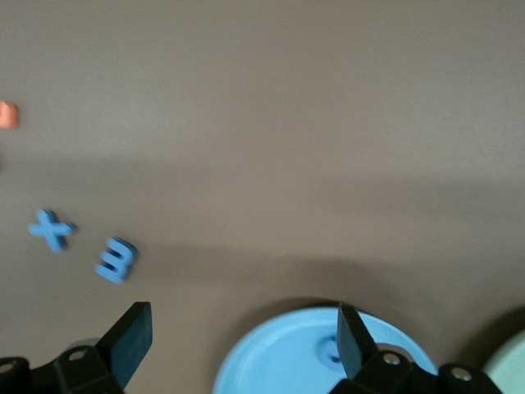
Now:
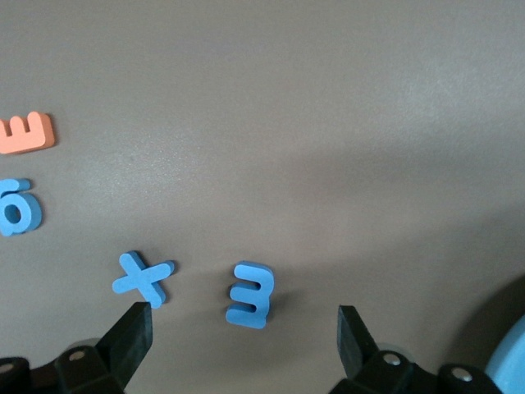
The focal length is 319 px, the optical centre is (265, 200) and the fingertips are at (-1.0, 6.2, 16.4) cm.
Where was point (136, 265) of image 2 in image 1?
[47, 220]
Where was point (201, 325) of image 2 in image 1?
[79, 271]
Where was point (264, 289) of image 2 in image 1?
[124, 260]
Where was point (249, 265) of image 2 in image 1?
[118, 241]
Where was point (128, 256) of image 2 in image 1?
[43, 212]
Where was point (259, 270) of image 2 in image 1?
[123, 246]
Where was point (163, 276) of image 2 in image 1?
[64, 232]
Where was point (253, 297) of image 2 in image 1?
[116, 262]
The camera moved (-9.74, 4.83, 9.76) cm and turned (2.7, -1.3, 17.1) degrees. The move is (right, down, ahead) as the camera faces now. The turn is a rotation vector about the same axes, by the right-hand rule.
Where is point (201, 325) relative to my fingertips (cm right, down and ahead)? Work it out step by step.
Match in image 1: (79, 271)
Lens distortion: small
Without the rotation = (79, 271) rotated by (-2.7, 1.3, -17.1) degrees = (117, 337)
Disparity in x = 117 − 201 = -84 px
Pixels from centre = 117 − 265 = -148 px
Depth = (focal length × move right − pixels from centre × move ahead) ÷ disparity = (319 × (-9.74) − (-148) × 9.76) ÷ (-84) = (-3107.06 − (-1444.48)) ÷ (-84) = -1662.58 ÷ (-84) = 19.8 cm
Right of the camera = (x − centre x) × depth ÷ focal length = (201 − 265) × 19.8 ÷ 319 = -4.0 cm
Down from the camera = (y − centre y) × depth ÷ focal length = (325 − 200) × 19.8 ÷ 319 = 7.8 cm
From the fingertips = (right, down, depth) − fingertips = (-4.0, 7.8, 19.8) − (-1.0, 6.2, 16.4) = (-3.0, 1.6, 3.4) cm
Between the fingers? no
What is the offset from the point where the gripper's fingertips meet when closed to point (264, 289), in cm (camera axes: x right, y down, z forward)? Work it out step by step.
Match in image 1: (124, 260)
Lens distortion: small
Without the rotation = (124, 260) rotated by (-2.7, 1.3, -17.1) degrees = (157, 313)
Disparity in x = 157 − 264 = -107 px
Pixels from centre = 157 − 265 = -108 px
Depth = (focal length × move right − pixels from centre × move ahead) ÷ disparity = (319 × (-9.74) − (-108) × 9.76) ÷ (-107) = (-3107.06 − (-1054.08)) ÷ (-107) = -2052.98 ÷ (-107) = 19.2 cm
Right of the camera = (x − centre x) × depth ÷ focal length = (264 − 265) × 19.2 ÷ 319 = -0.1 cm
Down from the camera = (y − centre y) × depth ÷ focal length = (289 − 200) × 19.2 ÷ 319 = 5.4 cm
From the fingertips = (right, down, depth) − fingertips = (-0.1, 5.4, 19.2) − (-1.0, 6.2, 16.4) = (0.9, -0.8, 2.8) cm
Between the fingers? no
